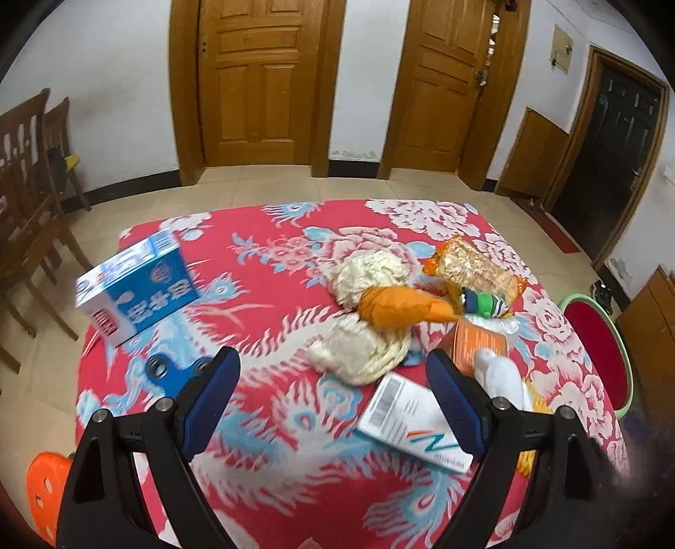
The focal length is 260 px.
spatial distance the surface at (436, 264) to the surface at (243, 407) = 20.8 cm.
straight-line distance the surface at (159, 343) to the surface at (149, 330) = 2.0 cm.
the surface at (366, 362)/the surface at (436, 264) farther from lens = The surface at (436, 264).
